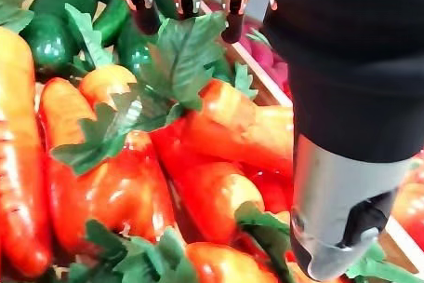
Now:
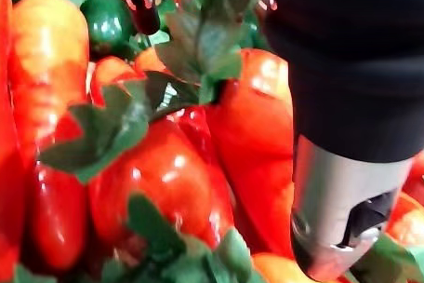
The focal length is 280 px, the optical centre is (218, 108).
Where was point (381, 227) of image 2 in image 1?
on the gripper
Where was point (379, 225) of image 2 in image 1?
on the gripper
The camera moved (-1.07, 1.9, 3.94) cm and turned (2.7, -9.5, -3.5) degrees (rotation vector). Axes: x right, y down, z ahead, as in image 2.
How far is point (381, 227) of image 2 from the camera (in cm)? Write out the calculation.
In image 1: it moves with the camera, so can't triangulate
Estimated depth: about 7.7 cm
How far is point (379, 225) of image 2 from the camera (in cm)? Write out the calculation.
In image 1: it moves with the camera, so can't triangulate
Estimated depth: about 7.6 cm
